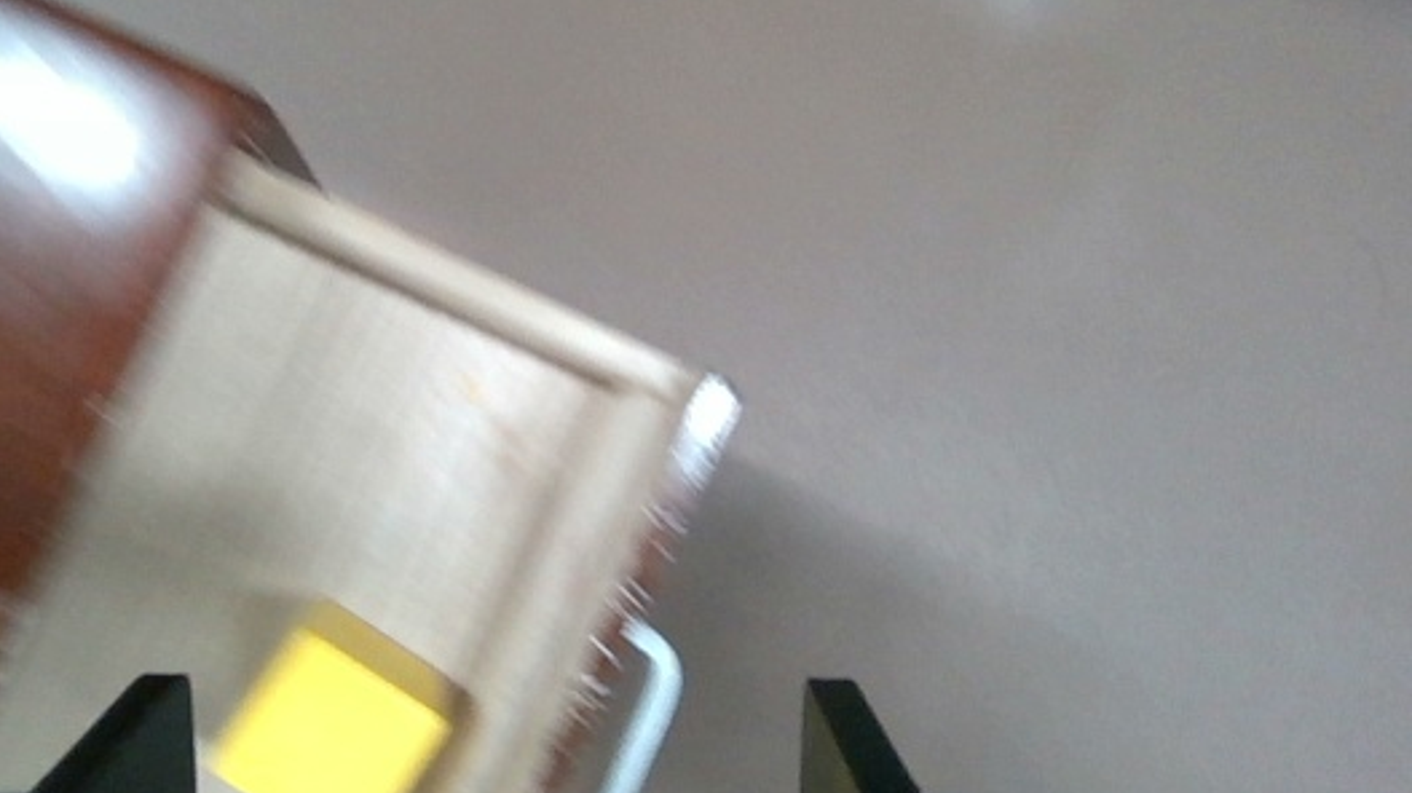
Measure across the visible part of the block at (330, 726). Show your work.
Actual size ~ 5.6 cm
Edge pixels: (259, 678), (414, 784)
Apparent size = sqrt((414 - 259)**2 + (784 - 678)**2) = 188 px
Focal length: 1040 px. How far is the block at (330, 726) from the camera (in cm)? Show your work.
Depth = focal length * actual size / apparent size = 1040 * 5.6 / 188 = 31.0 cm
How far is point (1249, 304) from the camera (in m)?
0.525
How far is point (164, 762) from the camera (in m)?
0.145
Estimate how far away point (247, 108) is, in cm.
26.9
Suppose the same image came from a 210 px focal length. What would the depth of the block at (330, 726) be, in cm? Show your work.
Depth = focal length * actual size / apparent size = 210 * 5.6 / 188 = 6.3 cm
